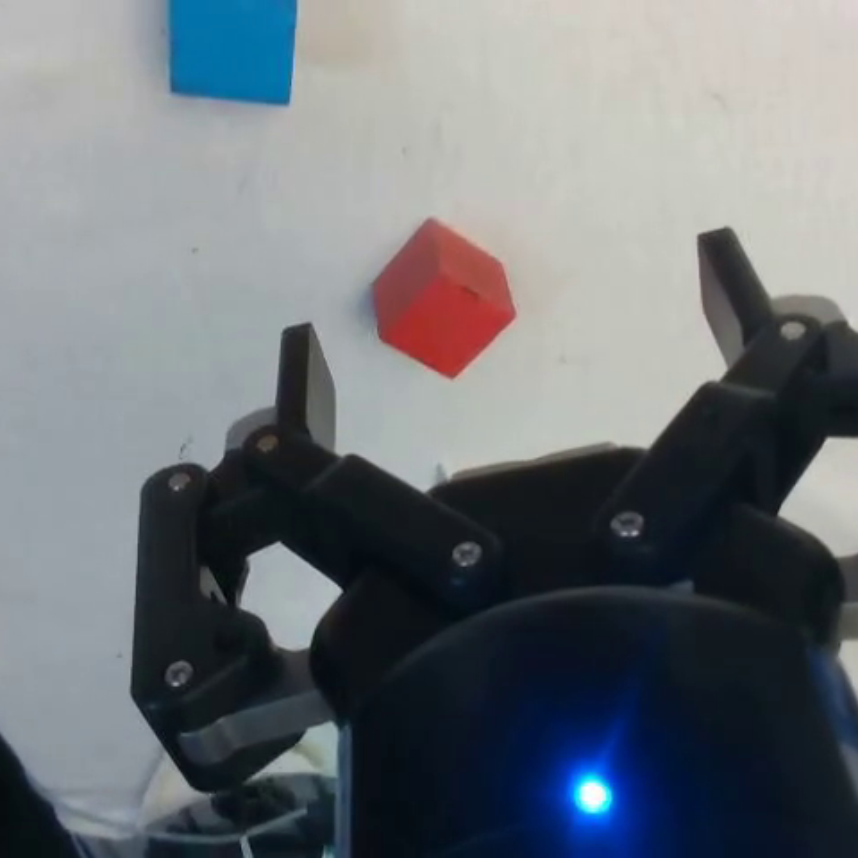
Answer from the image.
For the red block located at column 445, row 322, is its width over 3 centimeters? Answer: Yes.
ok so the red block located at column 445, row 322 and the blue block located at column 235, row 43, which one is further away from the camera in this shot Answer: The red block.
